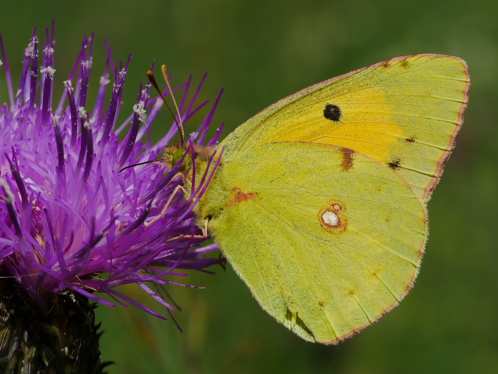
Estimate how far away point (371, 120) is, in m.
0.165
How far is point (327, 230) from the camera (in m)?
0.165
